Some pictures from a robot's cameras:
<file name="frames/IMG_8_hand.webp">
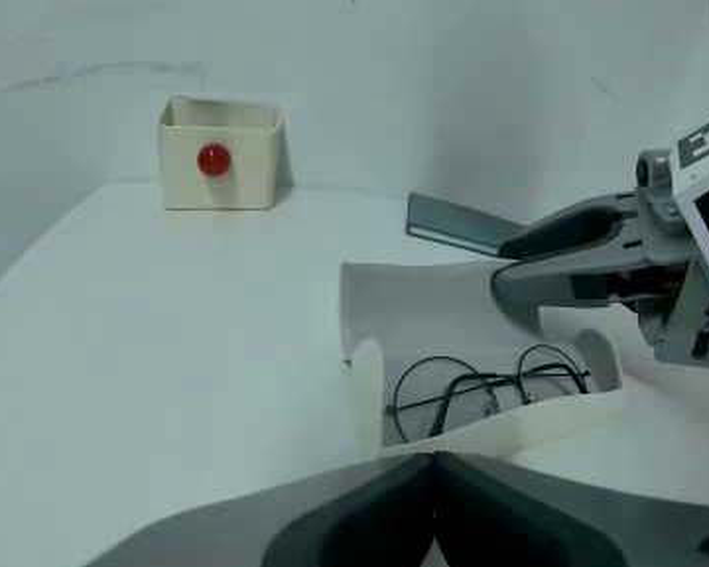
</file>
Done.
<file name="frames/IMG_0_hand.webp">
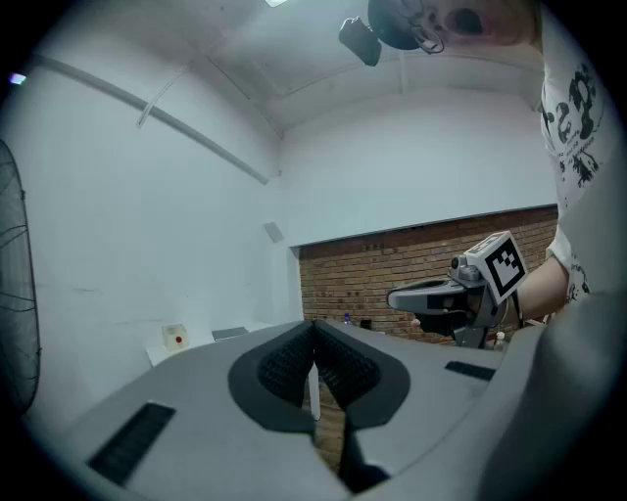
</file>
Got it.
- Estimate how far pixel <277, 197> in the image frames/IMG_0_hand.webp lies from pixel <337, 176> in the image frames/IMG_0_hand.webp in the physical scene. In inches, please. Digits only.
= 28.9
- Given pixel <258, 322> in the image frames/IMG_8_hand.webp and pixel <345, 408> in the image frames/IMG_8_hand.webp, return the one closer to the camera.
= pixel <345, 408> in the image frames/IMG_8_hand.webp
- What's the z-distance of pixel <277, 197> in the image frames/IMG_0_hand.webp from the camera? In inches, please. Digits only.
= 66.4
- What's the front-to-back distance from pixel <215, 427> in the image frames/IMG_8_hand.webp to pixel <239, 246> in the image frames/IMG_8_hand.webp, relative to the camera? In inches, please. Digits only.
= 5.4
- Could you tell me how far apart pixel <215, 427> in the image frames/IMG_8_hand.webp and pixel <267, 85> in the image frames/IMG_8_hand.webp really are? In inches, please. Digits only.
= 15.3
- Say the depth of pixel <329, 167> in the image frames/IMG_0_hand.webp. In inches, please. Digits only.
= 61.6
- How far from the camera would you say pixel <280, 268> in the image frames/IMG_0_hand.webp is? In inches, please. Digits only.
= 59.7
